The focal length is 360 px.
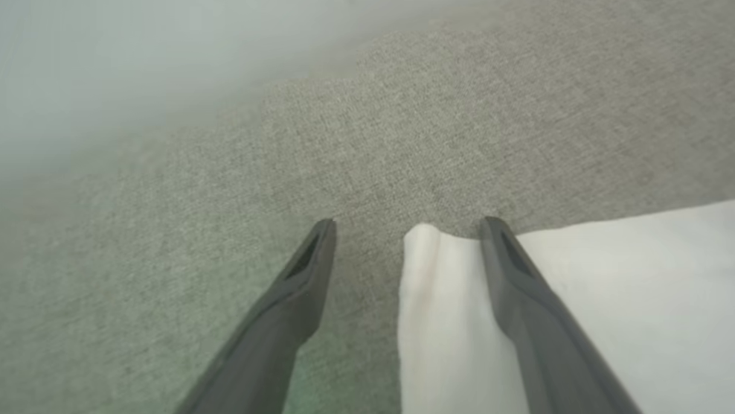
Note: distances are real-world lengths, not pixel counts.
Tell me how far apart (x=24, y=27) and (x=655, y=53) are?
319mm

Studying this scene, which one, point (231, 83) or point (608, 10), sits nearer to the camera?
point (608, 10)

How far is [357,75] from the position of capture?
0.14 metres

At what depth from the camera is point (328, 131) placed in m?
0.14

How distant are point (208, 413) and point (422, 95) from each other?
11.6 cm

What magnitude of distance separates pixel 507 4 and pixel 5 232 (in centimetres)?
21.7

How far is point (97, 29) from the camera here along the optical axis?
0.22 m

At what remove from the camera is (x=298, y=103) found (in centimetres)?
14.3

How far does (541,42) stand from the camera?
0.13m

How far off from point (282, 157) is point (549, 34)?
11.2cm

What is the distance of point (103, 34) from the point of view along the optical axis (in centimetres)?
22.4

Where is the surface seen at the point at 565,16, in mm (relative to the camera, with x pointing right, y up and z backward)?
(79, 76, -137)

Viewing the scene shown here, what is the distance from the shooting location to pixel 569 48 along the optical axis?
0.427 feet

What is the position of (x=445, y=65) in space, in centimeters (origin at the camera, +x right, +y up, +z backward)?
(3.0, 5.5, -13.9)

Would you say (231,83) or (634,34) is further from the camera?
(231,83)

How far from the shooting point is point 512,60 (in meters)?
0.13

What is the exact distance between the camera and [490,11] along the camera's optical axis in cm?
14.8

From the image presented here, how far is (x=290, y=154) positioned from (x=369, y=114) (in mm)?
32

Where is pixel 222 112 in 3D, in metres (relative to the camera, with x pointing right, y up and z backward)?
(-0.056, 0.037, -0.148)
